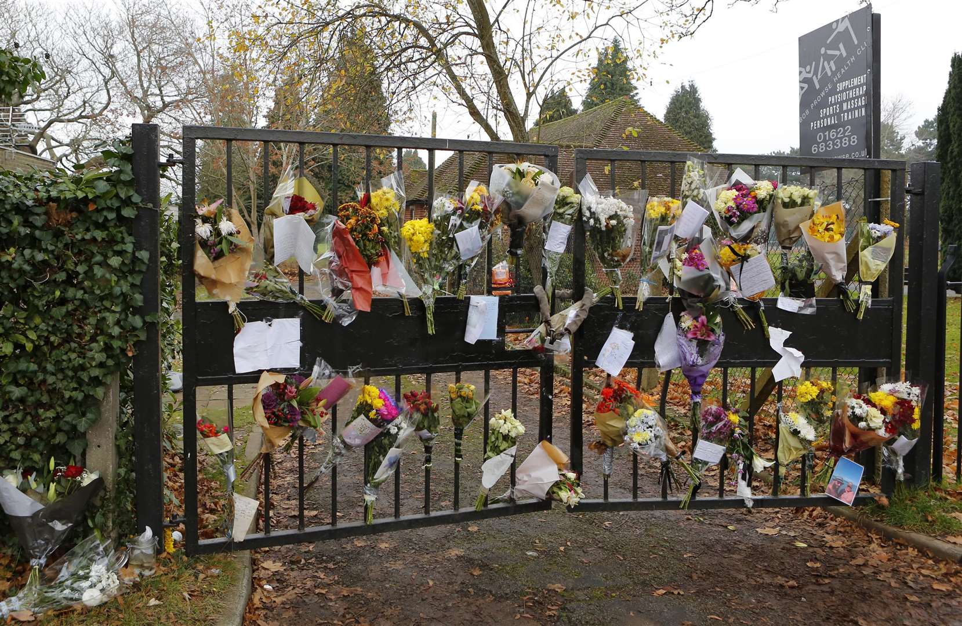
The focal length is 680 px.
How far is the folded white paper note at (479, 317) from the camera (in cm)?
355.1
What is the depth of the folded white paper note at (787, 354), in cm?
394.7
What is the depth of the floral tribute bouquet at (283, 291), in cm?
330.9
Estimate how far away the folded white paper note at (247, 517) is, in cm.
334.4
